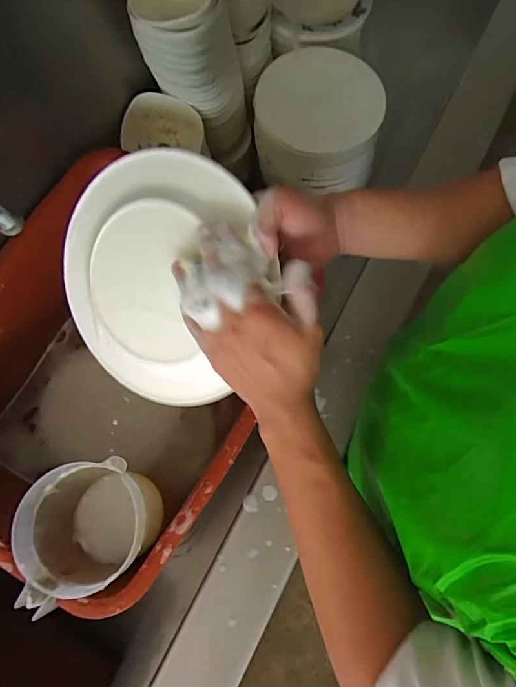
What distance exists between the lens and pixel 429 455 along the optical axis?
0.258 metres

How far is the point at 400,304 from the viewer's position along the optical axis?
2.112 feet

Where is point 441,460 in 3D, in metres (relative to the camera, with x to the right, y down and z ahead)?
(0.113, 0.072, 0.243)

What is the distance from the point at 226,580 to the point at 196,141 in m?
0.735

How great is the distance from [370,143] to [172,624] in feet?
3.082

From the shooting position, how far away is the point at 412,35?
1.007 metres

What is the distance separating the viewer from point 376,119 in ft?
2.515

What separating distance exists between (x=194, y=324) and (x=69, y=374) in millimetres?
485

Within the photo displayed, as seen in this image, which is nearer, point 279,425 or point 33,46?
point 279,425

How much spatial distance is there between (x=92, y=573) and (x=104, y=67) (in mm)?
783

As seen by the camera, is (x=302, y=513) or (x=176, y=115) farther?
(x=176, y=115)

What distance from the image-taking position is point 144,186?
39.9cm

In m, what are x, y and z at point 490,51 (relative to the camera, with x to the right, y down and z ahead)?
(0.440, -0.546, 0.783)

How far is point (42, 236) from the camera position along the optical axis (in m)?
0.645

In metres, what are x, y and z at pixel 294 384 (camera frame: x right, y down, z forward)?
(0.032, 0.035, 0.346)

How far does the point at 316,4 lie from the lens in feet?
2.843

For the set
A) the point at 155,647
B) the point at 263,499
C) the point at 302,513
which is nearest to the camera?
the point at 302,513

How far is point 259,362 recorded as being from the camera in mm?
348

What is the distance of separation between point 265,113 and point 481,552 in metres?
0.795

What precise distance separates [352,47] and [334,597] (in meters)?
0.974

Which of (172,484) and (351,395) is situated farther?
(172,484)

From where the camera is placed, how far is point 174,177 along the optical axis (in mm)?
394

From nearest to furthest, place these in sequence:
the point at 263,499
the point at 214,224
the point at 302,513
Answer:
the point at 302,513 < the point at 214,224 < the point at 263,499
